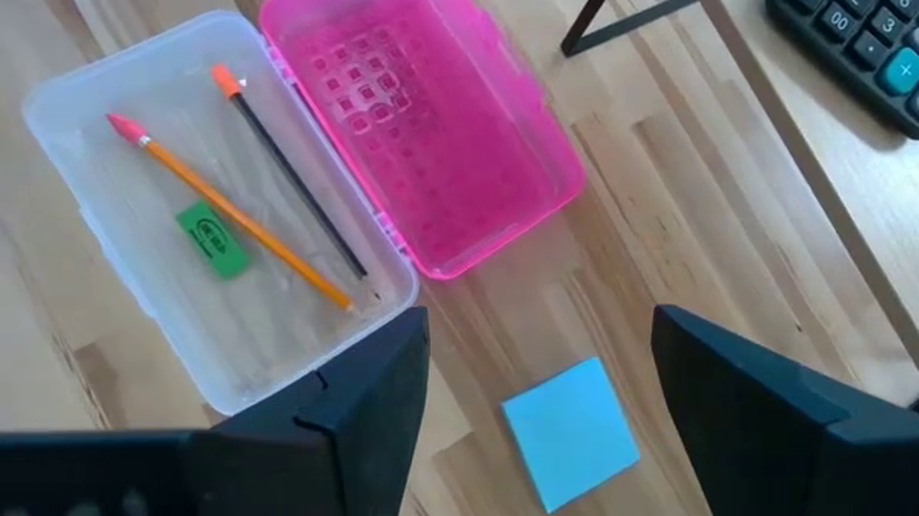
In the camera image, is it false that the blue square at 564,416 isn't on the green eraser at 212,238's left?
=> No.
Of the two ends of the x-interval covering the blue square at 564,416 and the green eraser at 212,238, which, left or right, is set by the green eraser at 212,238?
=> Left.
